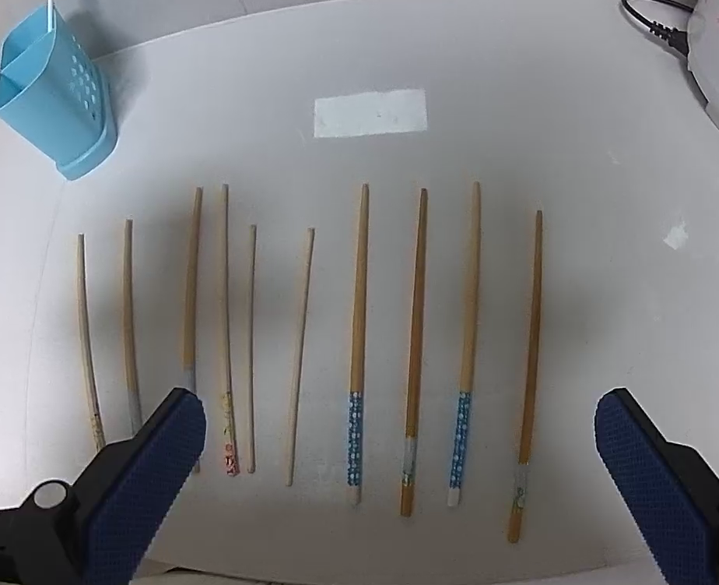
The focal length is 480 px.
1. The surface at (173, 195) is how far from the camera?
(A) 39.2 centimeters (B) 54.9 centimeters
(A)
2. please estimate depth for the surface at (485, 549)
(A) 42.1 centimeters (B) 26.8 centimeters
(B)
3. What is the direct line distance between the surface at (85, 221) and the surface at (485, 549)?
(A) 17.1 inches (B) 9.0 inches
(A)
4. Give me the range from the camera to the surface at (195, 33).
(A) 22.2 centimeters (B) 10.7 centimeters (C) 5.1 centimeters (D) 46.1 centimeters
(D)
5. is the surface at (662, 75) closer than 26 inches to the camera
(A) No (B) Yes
(B)
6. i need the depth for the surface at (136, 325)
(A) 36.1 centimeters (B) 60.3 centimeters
(A)
